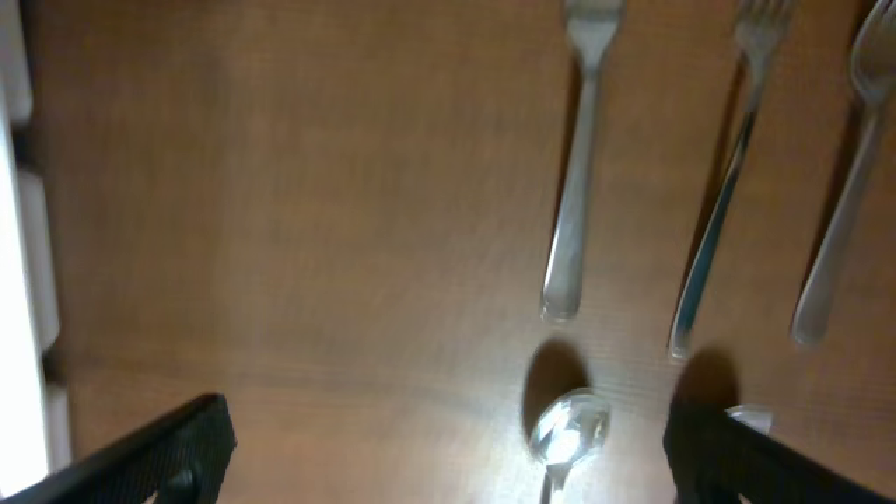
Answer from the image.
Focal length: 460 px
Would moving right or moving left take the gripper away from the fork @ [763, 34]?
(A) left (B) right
A
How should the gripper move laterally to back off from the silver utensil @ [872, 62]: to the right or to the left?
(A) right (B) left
B
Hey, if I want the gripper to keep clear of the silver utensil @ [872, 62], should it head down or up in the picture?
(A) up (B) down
B
